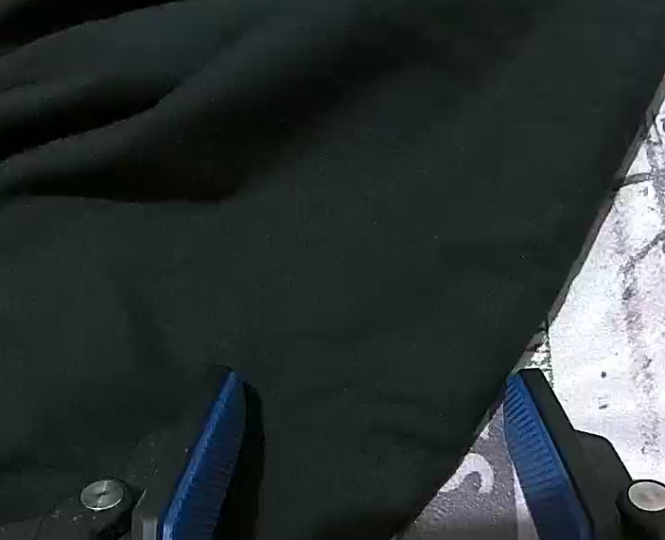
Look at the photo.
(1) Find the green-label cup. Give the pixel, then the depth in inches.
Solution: Not visible.
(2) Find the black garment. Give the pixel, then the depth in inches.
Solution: (217, 145), 5 inches
